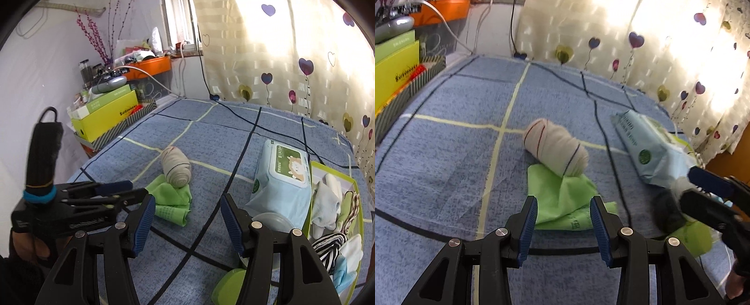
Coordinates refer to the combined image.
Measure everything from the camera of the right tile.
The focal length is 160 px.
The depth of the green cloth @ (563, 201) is 148mm.
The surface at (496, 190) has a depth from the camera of 158mm.
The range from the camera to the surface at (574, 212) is 154mm.
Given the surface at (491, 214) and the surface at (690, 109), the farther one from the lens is the surface at (690, 109).
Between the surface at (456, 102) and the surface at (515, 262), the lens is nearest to the surface at (515, 262).
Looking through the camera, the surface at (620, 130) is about 304mm away.
